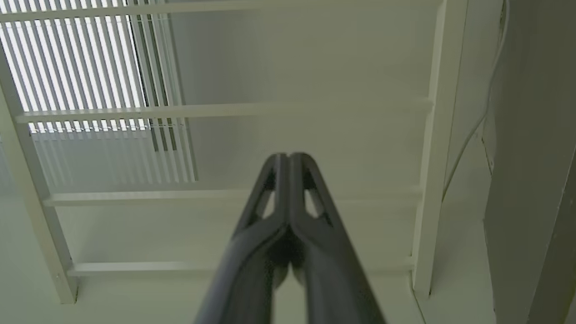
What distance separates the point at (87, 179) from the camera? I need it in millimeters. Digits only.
1142
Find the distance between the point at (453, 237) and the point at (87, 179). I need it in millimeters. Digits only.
984
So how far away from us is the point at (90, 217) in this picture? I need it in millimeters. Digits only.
1088
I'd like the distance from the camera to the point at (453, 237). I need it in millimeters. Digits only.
1007
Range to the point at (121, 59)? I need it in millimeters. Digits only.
961
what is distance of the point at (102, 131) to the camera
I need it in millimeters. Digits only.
1059
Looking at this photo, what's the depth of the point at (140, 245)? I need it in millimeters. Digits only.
1057
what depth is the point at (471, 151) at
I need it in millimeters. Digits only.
1061
